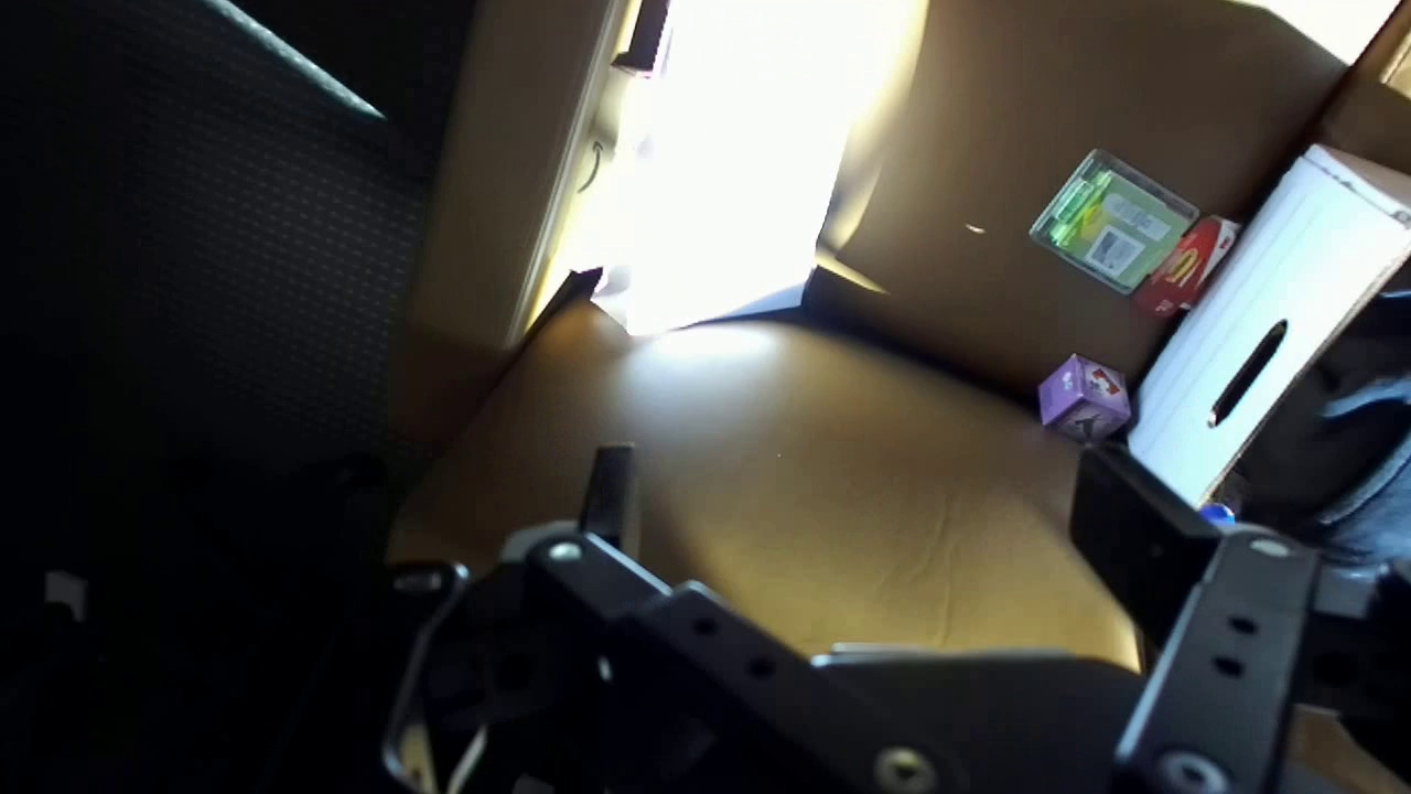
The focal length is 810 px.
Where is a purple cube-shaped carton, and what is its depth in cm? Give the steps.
Pixel: (1086, 398)
Edge pixels: (1070, 438), (1099, 364)
Apparent size = sqrt((1099 - 1070)**2 + (438 - 364)**2) = 79 px
True size ~ 8.2 cm
Depth = focal length * true size / apparent size = 810 * 8.2 / 79 = 84.1 cm
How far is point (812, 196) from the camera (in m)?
0.78
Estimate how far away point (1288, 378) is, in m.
0.60
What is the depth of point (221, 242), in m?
1.34
